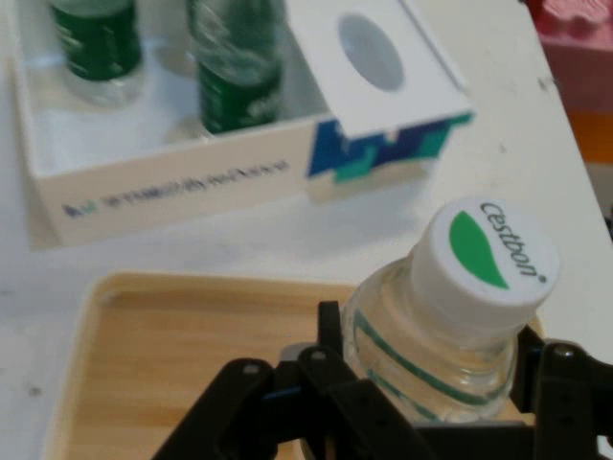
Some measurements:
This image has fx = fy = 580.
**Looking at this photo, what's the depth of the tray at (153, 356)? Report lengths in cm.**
37

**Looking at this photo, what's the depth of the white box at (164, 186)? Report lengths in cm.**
38

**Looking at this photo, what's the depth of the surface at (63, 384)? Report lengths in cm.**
35

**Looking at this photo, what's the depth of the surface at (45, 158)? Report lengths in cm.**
43

